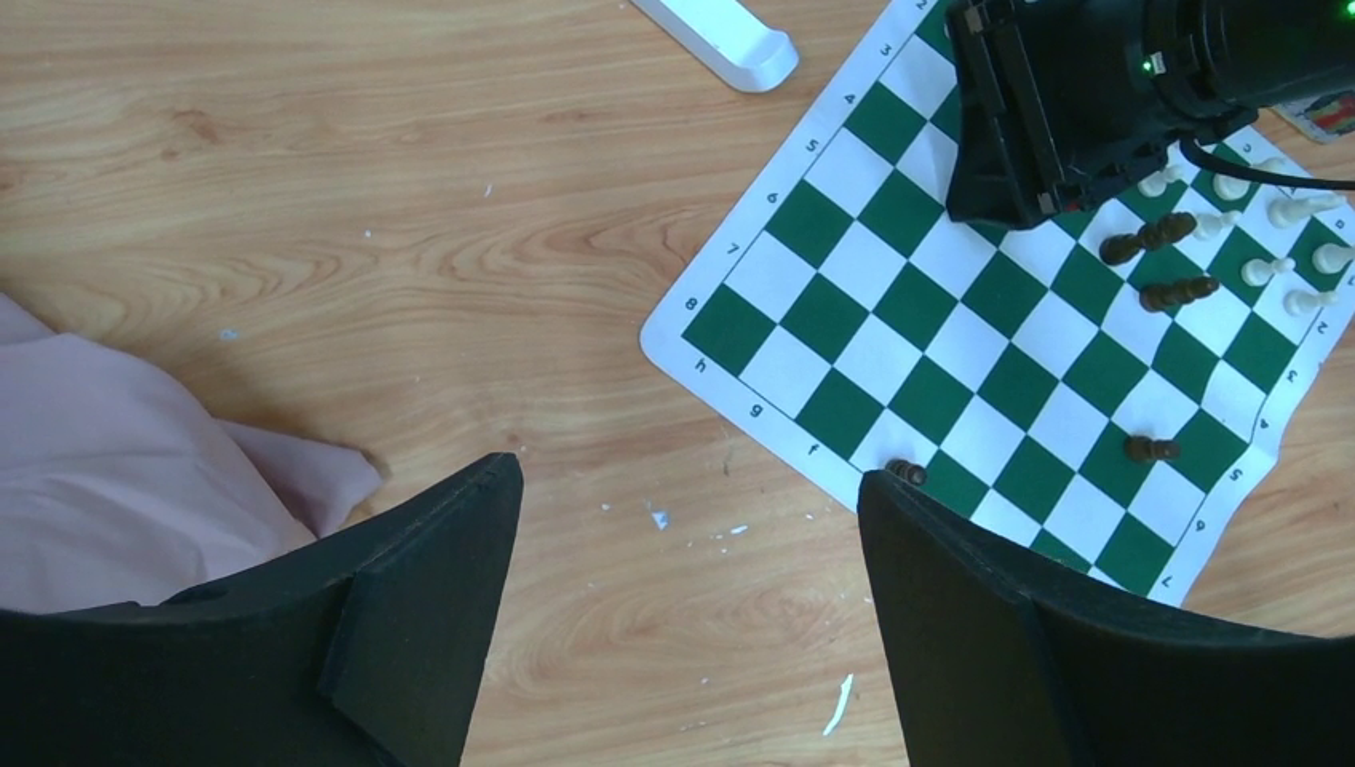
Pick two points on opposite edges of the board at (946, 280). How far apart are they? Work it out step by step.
Physical size: about 34.5 cm
Edges: (753, 184), (1277, 447)
Size in the image = sqrt((1277 - 753)^2 + (447 - 184)^2) = 586 px
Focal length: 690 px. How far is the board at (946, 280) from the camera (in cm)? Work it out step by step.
Distance from the camera = focal length * physical size / size in the image = 690 * 34.5 / 586 = 40.6 cm
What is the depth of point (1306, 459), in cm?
40.5
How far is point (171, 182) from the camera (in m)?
0.34
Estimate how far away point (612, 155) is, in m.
0.37
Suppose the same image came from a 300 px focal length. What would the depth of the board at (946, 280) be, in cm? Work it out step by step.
Distance from the camera = focal length * physical size / size in the image = 300 * 34.5 / 586 = 17.7 cm
